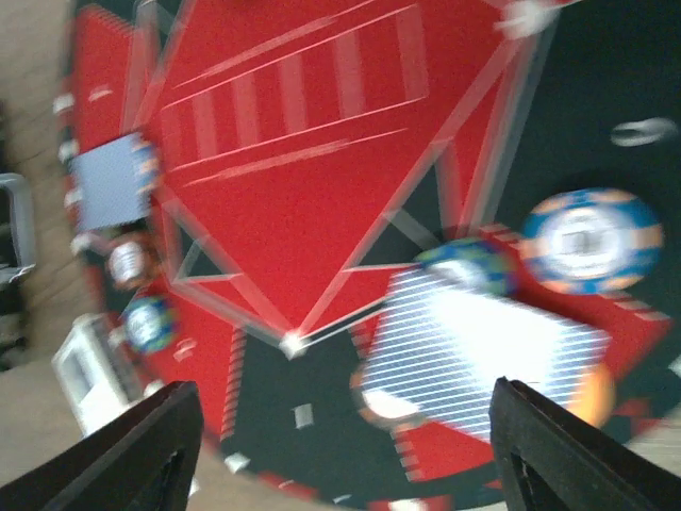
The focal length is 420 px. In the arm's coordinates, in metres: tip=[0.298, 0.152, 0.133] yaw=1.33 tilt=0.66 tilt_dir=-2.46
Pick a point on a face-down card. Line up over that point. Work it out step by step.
Face-down card: at (479, 357)
Spot straight below the gripper: (467, 322)
Offset right in the picture ≈ 0.006 m
Offset up in the picture ≈ -0.015 m
Picture right, in the arm's axes = (cos(yaw), sin(yaw)) = (cos(1.33), sin(1.33)) = (0.238, 0.971)
Picture up, in the arm's axes = (-sin(yaw), cos(yaw)) = (-0.971, 0.238)
Move = offset right * picture right + offset up * picture up = 0.006 * (0.238, 0.971) + (-0.015) * (-0.971, 0.238) = (0.016, 0.002) m
Goal = tip + move = (0.298, 0.152) + (0.016, 0.002) = (0.314, 0.154) m
Length of the move = sqrt(0.016^2 + 0.002^2) = 0.016 m
Lined up before moving (within 0.02 m)? 0.016 < 0.02, so yes
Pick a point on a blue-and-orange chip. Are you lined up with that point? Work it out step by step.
Blue-and-orange chip: at (585, 240)
Spot straight below the gripper: (467, 322)
Offset right in the picture ≈ 0.044 m
Offset up in the picture ≈ 0.038 m
Picture right, in the arm's axes = (cos(yaw), sin(yaw)) = (cos(1.33), sin(1.33)) = (0.238, 0.971)
Picture up, in the arm's axes = (-sin(yaw), cos(yaw)) = (-0.971, 0.238)
Move = offset right * picture right + offset up * picture up = 0.044 * (0.238, 0.971) + 0.038 * (-0.971, 0.238) = (-0.026, 0.052) m
Goal = tip + move = (0.298, 0.152) + (-0.026, 0.052) = (0.272, 0.204) m
Length of the move = sqrt((-0.026)^2 + 0.052^2) = 0.058 m
Lined up (within 0.02 m)? 0.058 >= 0.02, so no
